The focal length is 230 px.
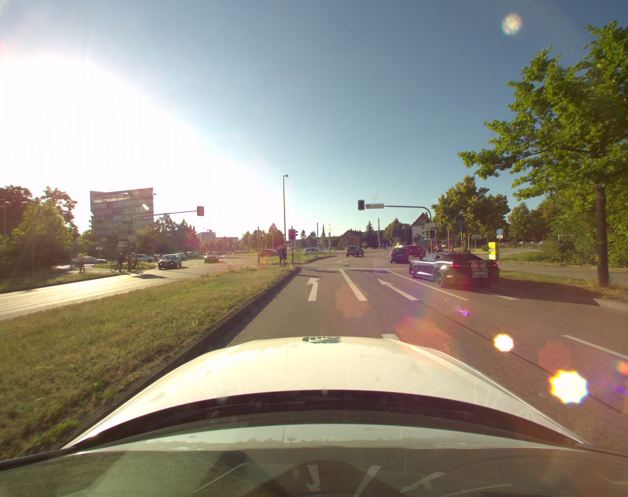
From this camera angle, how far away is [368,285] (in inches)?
377

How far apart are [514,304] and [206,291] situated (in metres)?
8.82

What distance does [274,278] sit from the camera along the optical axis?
10316 millimetres

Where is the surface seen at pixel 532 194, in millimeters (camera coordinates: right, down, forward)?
(8054, -1965, 8822)

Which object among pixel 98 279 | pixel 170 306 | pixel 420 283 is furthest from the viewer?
pixel 98 279

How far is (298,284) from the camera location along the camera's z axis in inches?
387

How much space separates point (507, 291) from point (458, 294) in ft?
6.42

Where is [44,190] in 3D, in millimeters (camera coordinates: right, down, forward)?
(-55270, -11196, 47389)

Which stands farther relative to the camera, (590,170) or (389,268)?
(389,268)

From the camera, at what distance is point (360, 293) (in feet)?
25.6

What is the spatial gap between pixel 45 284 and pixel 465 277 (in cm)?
2188

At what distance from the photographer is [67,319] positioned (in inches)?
177

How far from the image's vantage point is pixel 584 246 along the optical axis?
43.9 feet

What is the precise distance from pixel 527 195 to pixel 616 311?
494cm

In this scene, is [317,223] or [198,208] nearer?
[198,208]

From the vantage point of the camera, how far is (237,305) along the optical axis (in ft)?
18.6

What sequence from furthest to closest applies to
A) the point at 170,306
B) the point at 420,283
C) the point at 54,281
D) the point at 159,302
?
the point at 54,281 > the point at 420,283 > the point at 159,302 > the point at 170,306

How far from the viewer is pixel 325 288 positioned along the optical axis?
866cm

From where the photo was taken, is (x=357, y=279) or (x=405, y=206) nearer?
(x=357, y=279)

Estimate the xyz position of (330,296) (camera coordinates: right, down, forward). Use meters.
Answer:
(0.39, 1.53, 7.43)

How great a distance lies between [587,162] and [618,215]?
6.05 metres

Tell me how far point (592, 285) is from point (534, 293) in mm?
1676

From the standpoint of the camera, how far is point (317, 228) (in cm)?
7019
